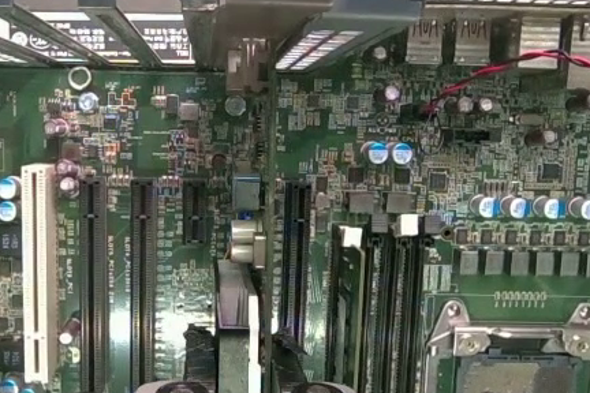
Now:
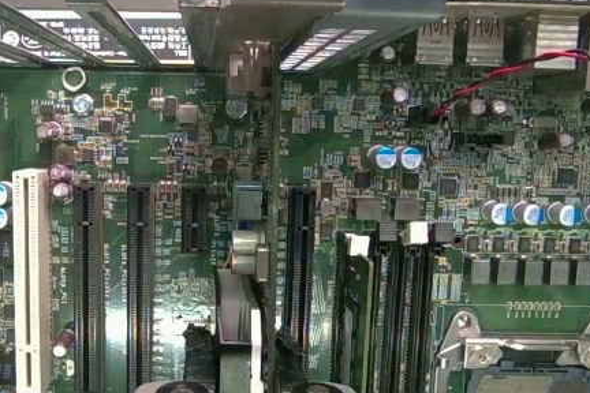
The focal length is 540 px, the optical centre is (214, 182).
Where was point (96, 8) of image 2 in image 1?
[105, 11]
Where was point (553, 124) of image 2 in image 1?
[539, 121]
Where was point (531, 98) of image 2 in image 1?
[518, 97]
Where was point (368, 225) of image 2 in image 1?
[361, 218]
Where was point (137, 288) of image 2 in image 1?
[140, 278]
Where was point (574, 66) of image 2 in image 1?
[556, 65]
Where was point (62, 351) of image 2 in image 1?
[68, 338]
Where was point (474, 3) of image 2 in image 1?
[460, 6]
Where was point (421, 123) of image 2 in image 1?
[412, 120]
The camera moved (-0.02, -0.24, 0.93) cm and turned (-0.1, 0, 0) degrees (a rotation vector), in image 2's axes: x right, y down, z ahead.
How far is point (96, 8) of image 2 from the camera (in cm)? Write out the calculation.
Match in image 1: (105, 11)
Lens distortion: small
With the camera's turn undone = (105, 11) rotated by (0.1, 0, 0) degrees = (105, 10)
Parallax in x = 105 - 96 = 9 px, too small to triangulate
Depth by eye ≈ 10.1 cm
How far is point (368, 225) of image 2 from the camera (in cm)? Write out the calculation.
Match in image 1: (361, 218)
Lens distortion: small
With the camera's turn undone = (361, 218) rotated by (0.1, 0, 0) degrees = (361, 217)
Parallax in y = 217 - 225 = -8 px, too small to triangulate
Depth by eye ≈ 20.8 cm
